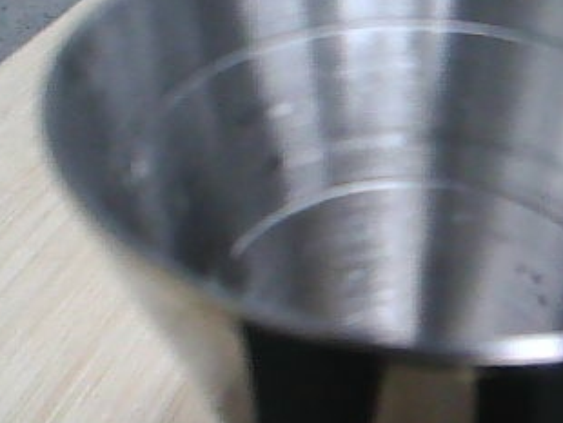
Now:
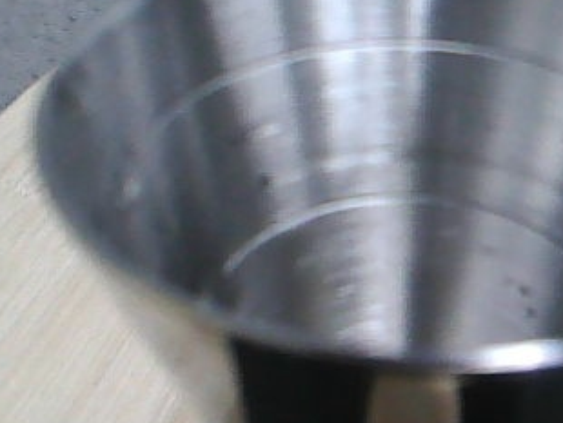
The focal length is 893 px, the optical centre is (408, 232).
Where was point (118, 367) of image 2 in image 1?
hidden
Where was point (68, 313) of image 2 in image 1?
hidden
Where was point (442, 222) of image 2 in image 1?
moved
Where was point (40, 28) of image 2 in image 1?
out of view
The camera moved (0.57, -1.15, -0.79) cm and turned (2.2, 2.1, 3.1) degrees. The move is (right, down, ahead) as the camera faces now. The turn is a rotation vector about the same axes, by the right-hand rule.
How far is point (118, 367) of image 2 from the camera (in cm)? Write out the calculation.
In image 1: hidden, so can't triangulate
Estimated depth ≈ 21.1 cm
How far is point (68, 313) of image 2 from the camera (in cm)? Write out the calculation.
In image 1: hidden, so can't triangulate
Estimated depth ≈ 22.3 cm
